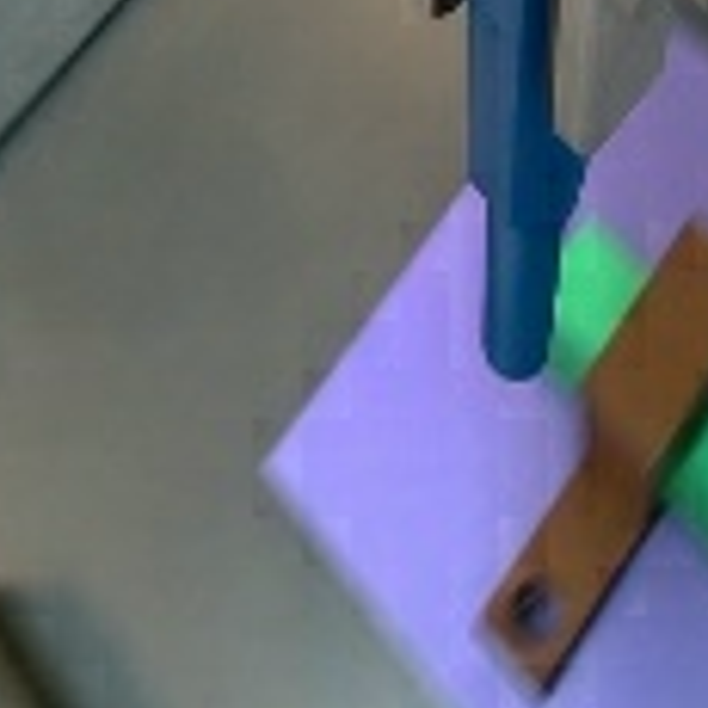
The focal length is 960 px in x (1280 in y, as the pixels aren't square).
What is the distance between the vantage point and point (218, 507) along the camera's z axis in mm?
467

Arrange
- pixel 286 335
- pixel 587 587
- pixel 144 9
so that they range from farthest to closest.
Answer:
pixel 144 9 > pixel 286 335 > pixel 587 587

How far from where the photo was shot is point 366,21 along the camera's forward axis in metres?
0.51

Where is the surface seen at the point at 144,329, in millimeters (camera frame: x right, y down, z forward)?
(-103, -10, 499)

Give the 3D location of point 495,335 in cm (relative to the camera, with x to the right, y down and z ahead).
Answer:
(3.0, -0.3, 20.1)

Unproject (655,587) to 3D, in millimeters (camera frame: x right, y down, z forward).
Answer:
(114, 67, 360)

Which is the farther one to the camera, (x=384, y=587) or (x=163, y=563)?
(x=163, y=563)

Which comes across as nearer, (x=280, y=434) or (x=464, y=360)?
(x=464, y=360)

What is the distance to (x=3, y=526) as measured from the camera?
49.1 cm

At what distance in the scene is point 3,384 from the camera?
510mm

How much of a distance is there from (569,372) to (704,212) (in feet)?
0.28

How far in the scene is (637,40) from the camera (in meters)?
0.12

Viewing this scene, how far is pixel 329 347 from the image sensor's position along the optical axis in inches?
18.65

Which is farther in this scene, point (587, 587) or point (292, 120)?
point (292, 120)

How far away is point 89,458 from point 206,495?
0.06 meters

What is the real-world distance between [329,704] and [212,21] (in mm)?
280

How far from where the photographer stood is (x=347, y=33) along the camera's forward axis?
51.4 centimetres

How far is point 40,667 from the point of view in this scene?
46.2 centimetres

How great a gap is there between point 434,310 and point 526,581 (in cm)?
9.5

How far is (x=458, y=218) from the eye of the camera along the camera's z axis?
1.362ft

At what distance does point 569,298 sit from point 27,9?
0.34 m

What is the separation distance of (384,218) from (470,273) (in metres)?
0.09

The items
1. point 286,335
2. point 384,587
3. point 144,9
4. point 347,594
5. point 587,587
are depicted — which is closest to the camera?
point 587,587
